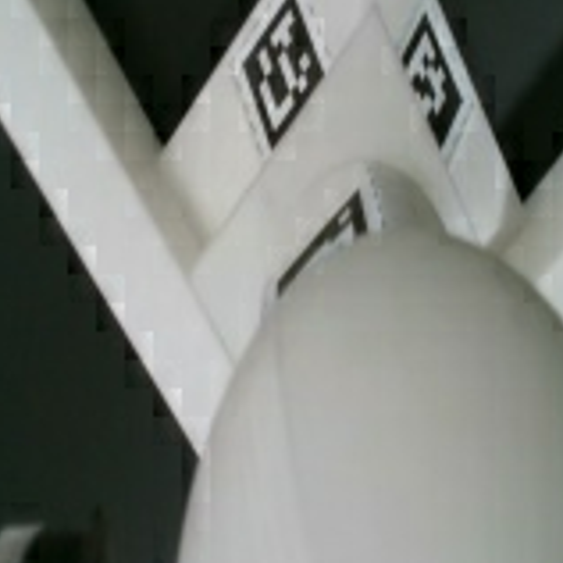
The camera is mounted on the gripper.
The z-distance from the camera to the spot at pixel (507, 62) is 179 millimetres.
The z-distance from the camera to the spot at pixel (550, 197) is 178 millimetres.
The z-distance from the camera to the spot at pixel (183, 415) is 178 millimetres.
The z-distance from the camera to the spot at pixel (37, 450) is 221 millimetres.
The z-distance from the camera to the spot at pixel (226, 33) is 183 millimetres.
